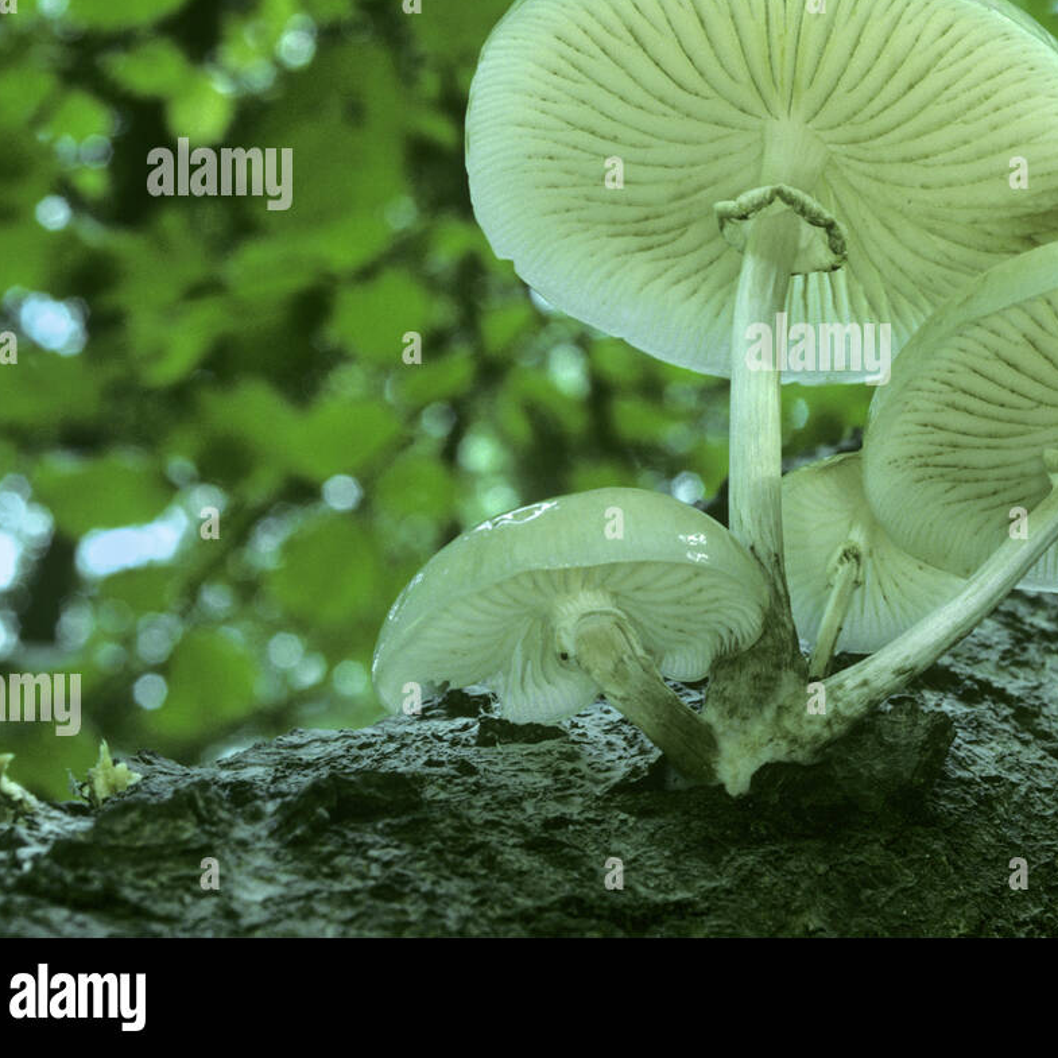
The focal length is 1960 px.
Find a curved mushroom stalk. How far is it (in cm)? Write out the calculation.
Pixel: (758, 374)
Edge pixels: (778, 185), (782, 595)
Span in the image = sqrt((782 - 778)^2 + (595 - 185)^2) = 410 px
True span: about 4.4 cm
Distance = focal length * true span / span in the image = 1960 * 4.4 / 410 = 21.0 cm
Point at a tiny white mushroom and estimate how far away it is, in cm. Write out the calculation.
Pixel: (580, 612)
Edge pixels: (380, 632), (766, 601)
Span in the image = sqrt((766 - 380)^2 + (632 - 601)^2) = 387 px
True span: about 3.6 cm
Distance = focal length * true span / span in the image = 1960 * 3.6 / 387 = 18.2 cm
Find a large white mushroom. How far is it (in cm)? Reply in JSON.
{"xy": [776, 151], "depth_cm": 22.9}
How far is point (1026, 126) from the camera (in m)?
0.215
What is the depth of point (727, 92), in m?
0.226
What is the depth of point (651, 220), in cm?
23.6
